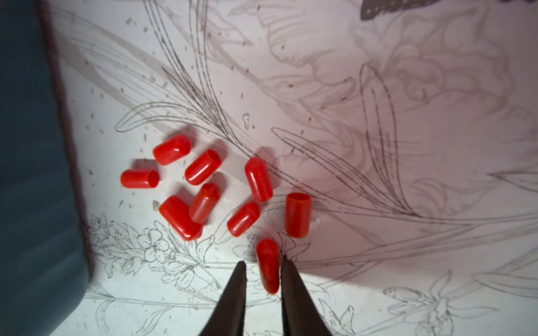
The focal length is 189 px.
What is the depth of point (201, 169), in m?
0.087
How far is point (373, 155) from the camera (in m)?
0.080
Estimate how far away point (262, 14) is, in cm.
7.4
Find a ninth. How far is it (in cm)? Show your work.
Pixel: (267, 266)
Edges: (265, 238), (272, 294)
Size in pixels = √((272 − 265)² + (294 − 238)²) = 56 px
Real size ≈ 2.8 cm
Depth = focal length × real size ÷ size in pixels = 189 × 2.8 ÷ 56 = 9.4 cm
